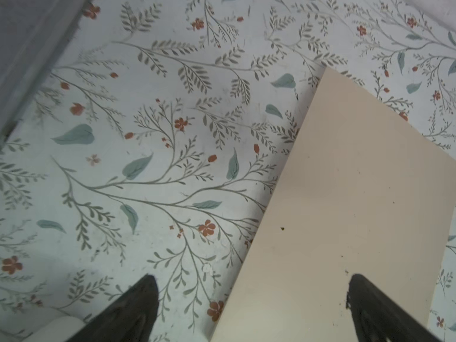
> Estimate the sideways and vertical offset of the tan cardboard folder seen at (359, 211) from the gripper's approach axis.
5.1 inches right and 2.3 inches down
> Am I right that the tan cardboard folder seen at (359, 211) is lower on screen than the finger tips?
no
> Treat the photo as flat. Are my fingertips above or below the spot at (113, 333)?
above
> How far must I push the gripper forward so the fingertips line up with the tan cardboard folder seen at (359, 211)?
approximately 5.2 inches
